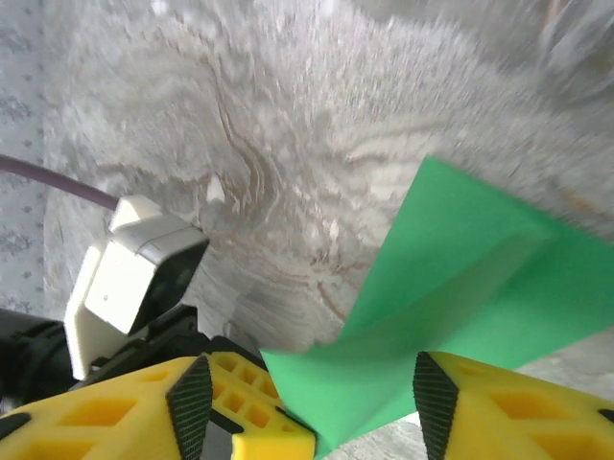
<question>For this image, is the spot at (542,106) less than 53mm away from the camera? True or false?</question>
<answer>false</answer>
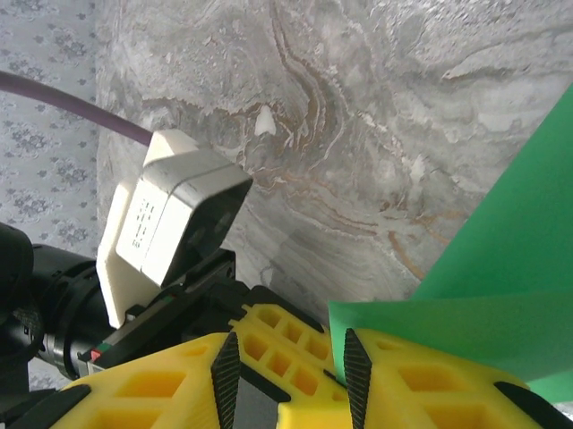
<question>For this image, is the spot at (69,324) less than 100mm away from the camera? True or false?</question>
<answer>false</answer>
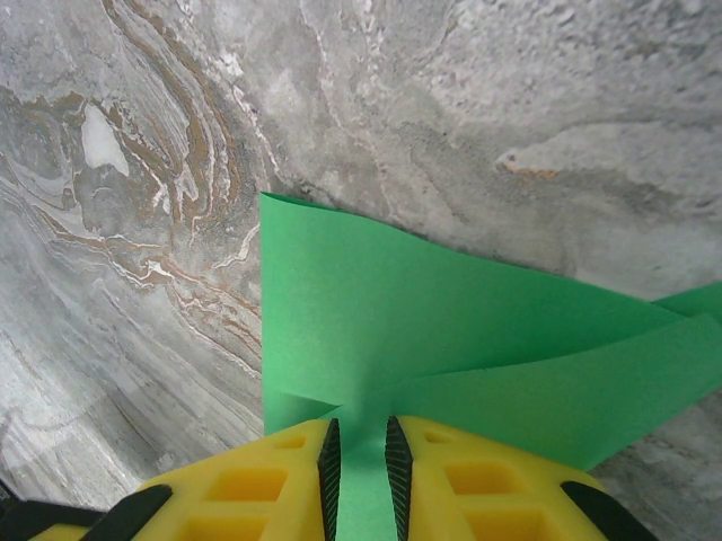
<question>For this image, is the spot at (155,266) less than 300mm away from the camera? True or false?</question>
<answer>true</answer>
